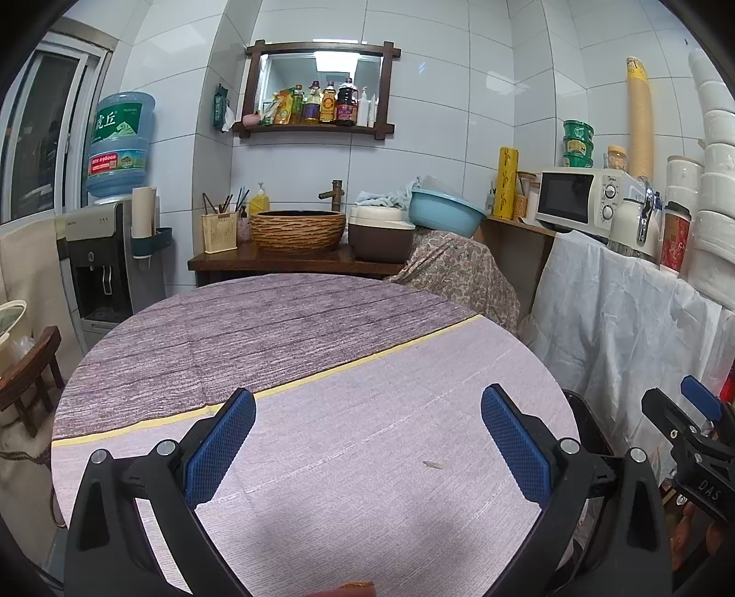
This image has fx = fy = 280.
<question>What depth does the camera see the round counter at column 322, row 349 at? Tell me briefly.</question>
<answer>Estimated at 41.1 centimetres.</answer>
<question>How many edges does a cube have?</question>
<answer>Twelve</answer>
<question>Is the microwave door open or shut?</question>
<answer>The microwave door is shut.</answer>
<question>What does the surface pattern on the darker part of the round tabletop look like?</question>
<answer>It has a purplish-grey wood-grain look with lines like planks.</answer>
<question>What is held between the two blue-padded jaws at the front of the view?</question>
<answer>Nothing is held between them; the jaws are apart and empty.</answer>
